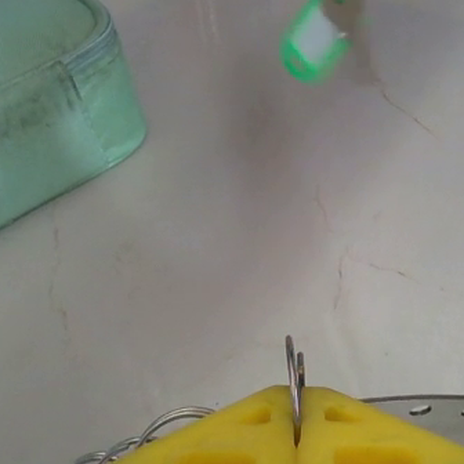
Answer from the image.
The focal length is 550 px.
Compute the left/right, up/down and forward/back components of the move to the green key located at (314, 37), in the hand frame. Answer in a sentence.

The fingertips need to go 0.006 meters right, 0.045 meters up and 0.135 meters forward.

